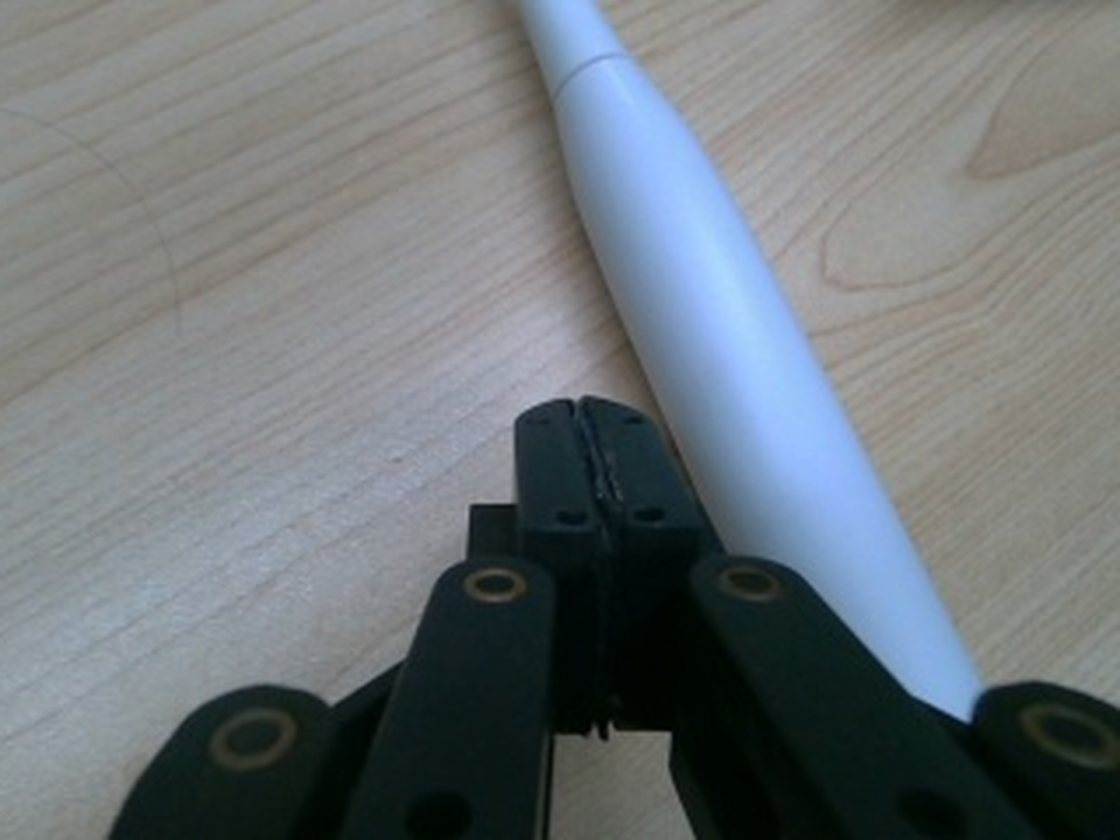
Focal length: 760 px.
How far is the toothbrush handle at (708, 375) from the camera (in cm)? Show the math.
Physical size ≈ 2.4 cm
Edges: (659, 400), (799, 329)
Size in the image = √((799 - 659)² + (400 - 329)²) = 157 px
Depth = focal length · physical size / size in the image = 760 · 2.4 / 157 = 11.6 cm
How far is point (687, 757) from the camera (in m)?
0.07
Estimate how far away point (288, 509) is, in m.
0.12
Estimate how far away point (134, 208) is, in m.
0.13
